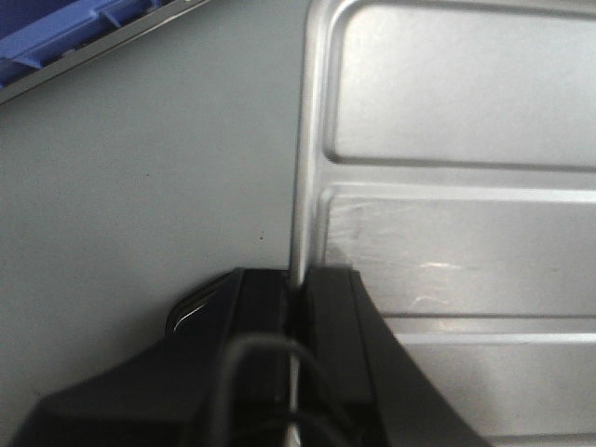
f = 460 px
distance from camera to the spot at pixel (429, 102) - 11 centimeters
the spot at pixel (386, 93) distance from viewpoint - 11 centimeters
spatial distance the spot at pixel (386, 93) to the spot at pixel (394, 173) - 2 centimeters
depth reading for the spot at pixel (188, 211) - 93 centimeters
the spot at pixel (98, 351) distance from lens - 97 centimeters
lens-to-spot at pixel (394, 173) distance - 12 centimeters
